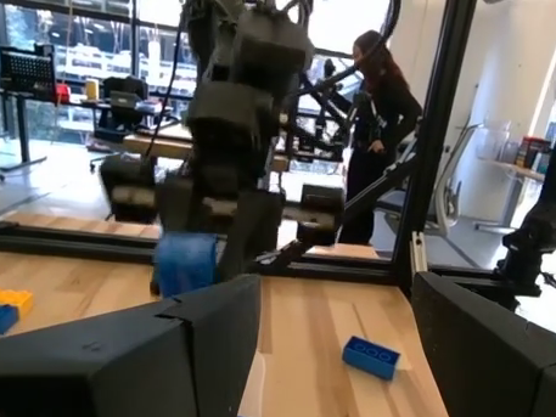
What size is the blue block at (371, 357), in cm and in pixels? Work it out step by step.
Real span ~ 6.5 cm
Opposite edges: (344, 347), (395, 367)
Apparent span = sqrt((395 - 344)**2 + (367 - 347)**2) = 55 px
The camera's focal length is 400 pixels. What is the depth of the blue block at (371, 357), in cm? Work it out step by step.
Distance = focal length * real span / apparent span = 400 * 6.5 / 55 = 47.3 cm
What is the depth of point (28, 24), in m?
3.814
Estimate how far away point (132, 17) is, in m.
3.849
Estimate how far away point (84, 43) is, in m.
3.886
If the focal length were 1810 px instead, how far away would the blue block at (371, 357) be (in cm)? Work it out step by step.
Distance = focal length * real span / apparent span = 1810 * 6.5 / 55 = 213.9 cm
